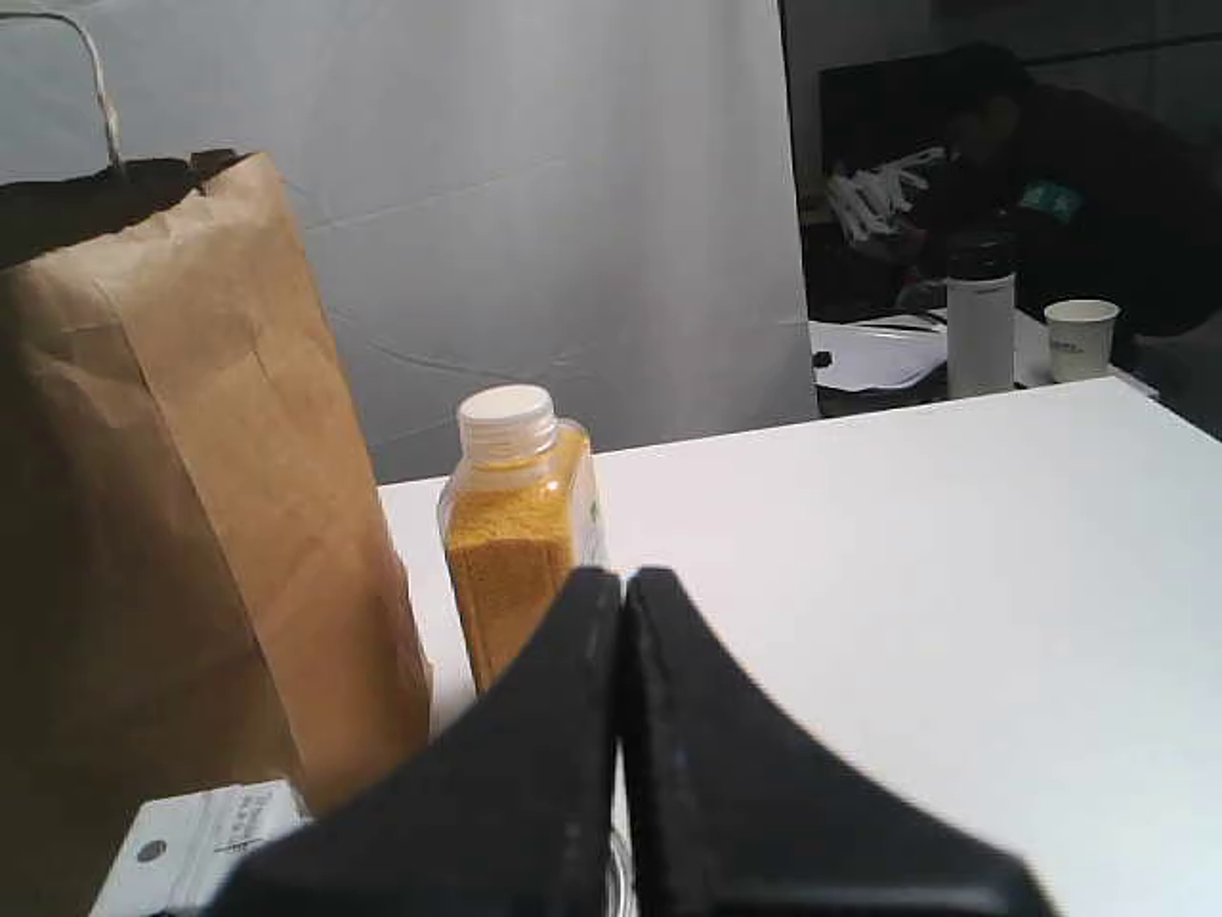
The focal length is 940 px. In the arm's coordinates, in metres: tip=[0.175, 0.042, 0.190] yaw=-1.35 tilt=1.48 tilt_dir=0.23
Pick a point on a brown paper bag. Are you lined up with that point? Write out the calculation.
Brown paper bag: pixel (174, 497)
Spot straight below the gripper: below the image
Gap right in the image ~ -0.136 m
Gap up in the image ~ 0.152 m
Image right, in the arm's axes = (cos(yaw), sin(yaw)) = (cos(-1.35), sin(-1.35)) = (0.219, -0.976)
Image up, in the arm's axes = (-sin(yaw), cos(yaw)) = (0.976, 0.219)
Move = gap right * image right + gap up * image up = -0.136 * (0.219, -0.976) + 0.152 * (0.976, 0.219) = (0.119, 0.166) m
Goal = tip + move = (0.175, 0.042) + (0.119, 0.166) = (0.294, 0.208) m
Distance to move = sqrt(0.119**2 + 0.166**2) = 0.204 m
Lined up (within 0.02 m)? 0.204 >= 0.02, so no
